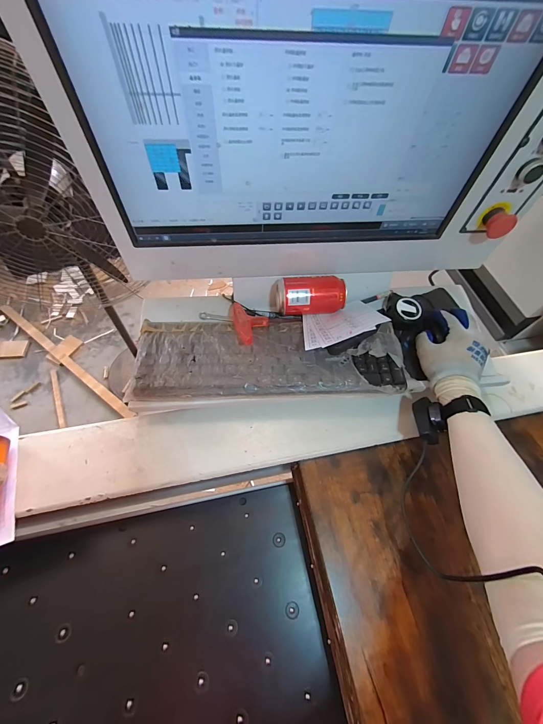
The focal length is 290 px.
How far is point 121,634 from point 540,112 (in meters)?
0.893

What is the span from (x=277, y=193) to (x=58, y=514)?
1.860ft

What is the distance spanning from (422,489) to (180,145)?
595 millimetres

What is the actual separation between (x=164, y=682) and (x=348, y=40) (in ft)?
2.657

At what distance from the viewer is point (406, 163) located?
37.5 centimetres

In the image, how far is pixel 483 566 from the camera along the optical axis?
315 mm

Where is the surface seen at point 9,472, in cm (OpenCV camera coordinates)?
(-39.1, 16.5, 43.1)

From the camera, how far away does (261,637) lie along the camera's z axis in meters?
0.444

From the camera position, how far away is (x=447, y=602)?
1.303 feet

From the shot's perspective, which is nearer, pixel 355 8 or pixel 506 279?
pixel 355 8

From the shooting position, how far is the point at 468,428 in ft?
1.264

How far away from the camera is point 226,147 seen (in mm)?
341

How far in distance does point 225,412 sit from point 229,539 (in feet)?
0.735

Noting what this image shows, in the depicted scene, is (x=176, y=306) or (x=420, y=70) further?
(x=176, y=306)

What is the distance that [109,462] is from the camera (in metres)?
0.449

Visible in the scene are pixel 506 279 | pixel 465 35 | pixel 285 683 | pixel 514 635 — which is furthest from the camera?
pixel 506 279

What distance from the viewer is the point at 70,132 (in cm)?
30.9

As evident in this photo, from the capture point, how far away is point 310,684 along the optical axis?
1.377 feet

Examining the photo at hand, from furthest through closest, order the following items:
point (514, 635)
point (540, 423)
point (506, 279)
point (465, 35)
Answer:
point (506, 279), point (540, 423), point (465, 35), point (514, 635)

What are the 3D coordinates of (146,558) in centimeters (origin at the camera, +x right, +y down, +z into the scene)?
(-21.1, 33.1, 48.6)

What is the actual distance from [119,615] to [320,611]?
314mm

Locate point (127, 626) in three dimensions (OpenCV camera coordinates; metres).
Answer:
(-0.221, 0.404, 0.441)

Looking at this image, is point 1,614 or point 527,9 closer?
point 527,9
